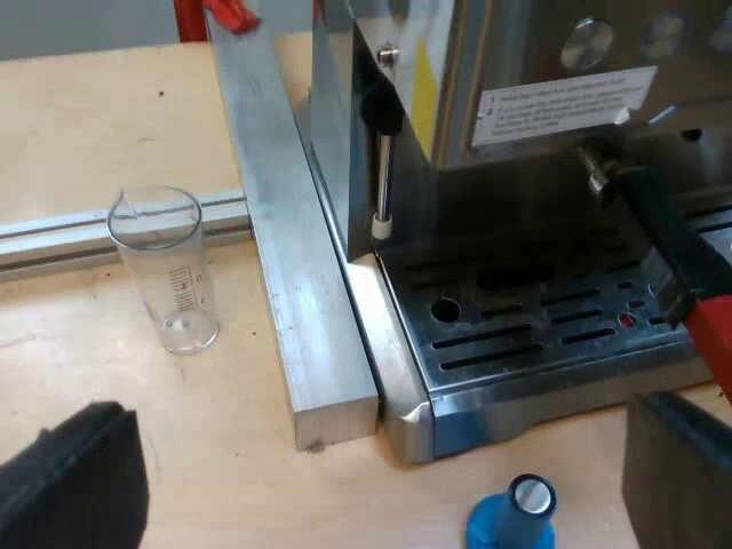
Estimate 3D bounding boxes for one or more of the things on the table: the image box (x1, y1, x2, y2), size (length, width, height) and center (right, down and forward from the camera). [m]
metal bar: [207, 14, 379, 449]; [0.398, 0.057, 0.051]; [-0.068, -0.056, 0.537] m
clear measuring cup: [108, 186, 220, 353]; [0.051, 0.050, 0.113]; [-0.124, 0.002, 0.448] m

